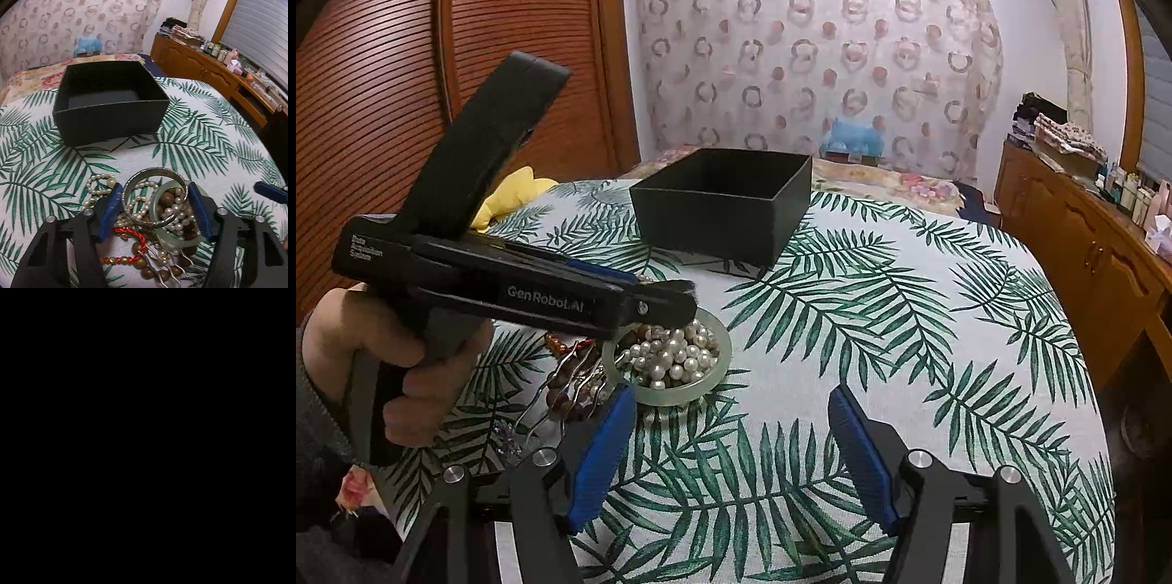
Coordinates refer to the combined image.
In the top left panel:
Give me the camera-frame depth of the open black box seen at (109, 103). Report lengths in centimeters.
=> I'd estimate 12.3 centimeters.
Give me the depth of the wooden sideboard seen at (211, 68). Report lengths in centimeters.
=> I'd estimate 108.1 centimeters.
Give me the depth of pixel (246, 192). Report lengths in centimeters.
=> I'd estimate 15.9 centimeters.
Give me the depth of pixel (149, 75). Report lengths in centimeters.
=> I'd estimate 18.4 centimeters.
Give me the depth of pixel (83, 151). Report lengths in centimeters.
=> I'd estimate 15.4 centimeters.
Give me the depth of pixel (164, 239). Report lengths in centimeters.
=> I'd estimate 9.5 centimeters.
